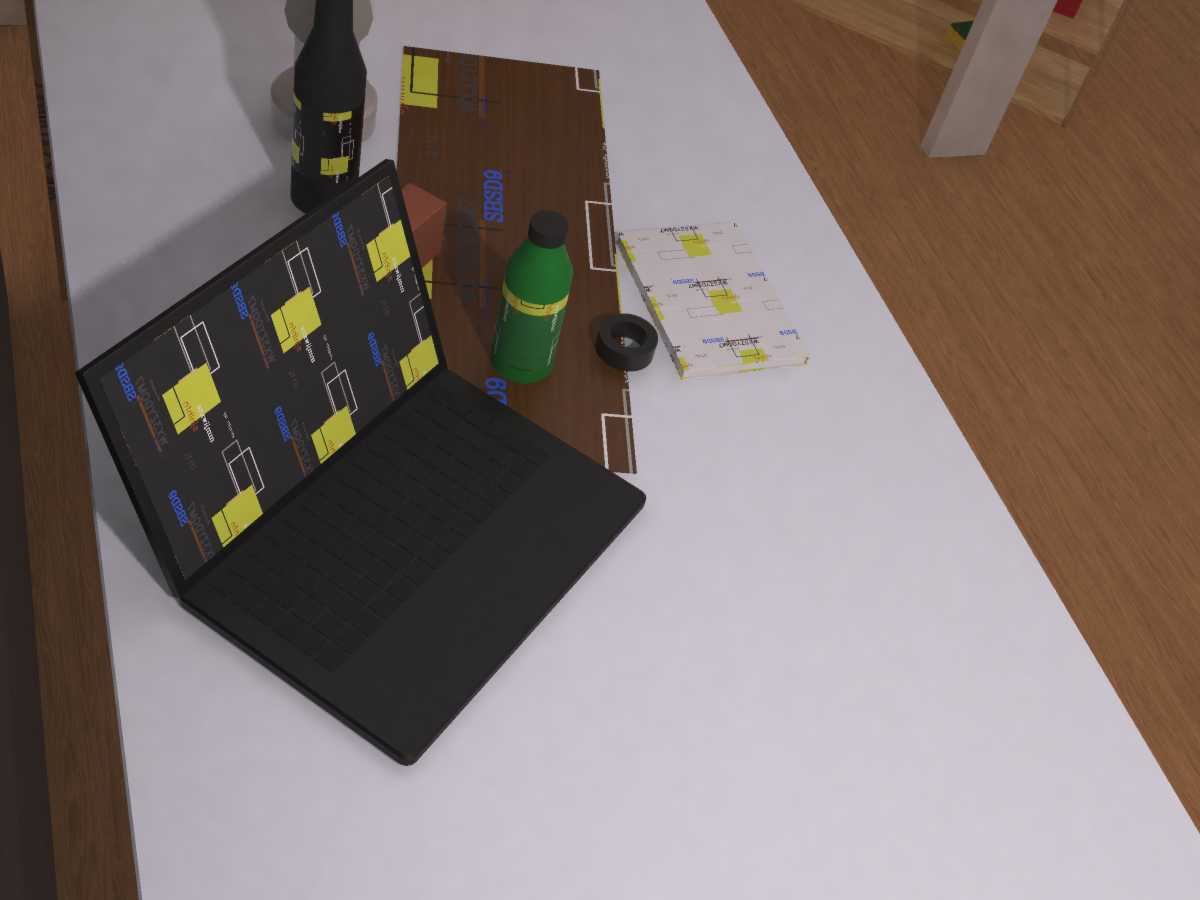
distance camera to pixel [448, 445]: 114.3 cm.
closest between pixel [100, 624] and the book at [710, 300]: The book at [710, 300].
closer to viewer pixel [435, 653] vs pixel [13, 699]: Pixel [435, 653].
